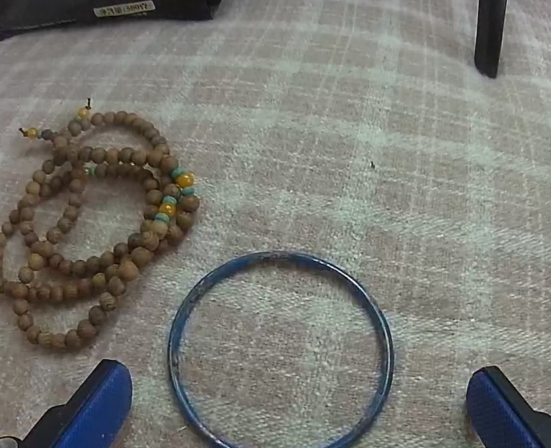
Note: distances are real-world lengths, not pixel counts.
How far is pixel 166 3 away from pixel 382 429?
24.9 centimetres

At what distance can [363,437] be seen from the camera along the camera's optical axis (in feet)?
0.348

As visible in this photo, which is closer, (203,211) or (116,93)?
(203,211)

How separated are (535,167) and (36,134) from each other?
236 millimetres

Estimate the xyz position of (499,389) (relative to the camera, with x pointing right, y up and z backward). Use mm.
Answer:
(58, -42, -87)

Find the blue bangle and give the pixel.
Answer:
(281, 358)

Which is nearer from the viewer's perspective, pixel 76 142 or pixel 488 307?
pixel 488 307

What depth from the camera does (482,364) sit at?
11.2cm

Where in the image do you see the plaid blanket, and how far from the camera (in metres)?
(392, 143), 0.162 metres

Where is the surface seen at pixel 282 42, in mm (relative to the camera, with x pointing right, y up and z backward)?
(3, 99, -206)

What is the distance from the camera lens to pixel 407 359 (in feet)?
0.383

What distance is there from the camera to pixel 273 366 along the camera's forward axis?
0.119 metres

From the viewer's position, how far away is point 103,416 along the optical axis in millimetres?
92

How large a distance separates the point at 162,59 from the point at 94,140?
0.207 ft

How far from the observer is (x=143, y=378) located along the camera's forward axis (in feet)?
0.393

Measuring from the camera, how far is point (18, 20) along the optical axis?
24.6 cm

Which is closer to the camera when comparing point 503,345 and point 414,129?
point 503,345

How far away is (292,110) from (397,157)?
0.051 metres

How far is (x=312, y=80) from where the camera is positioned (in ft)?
0.610
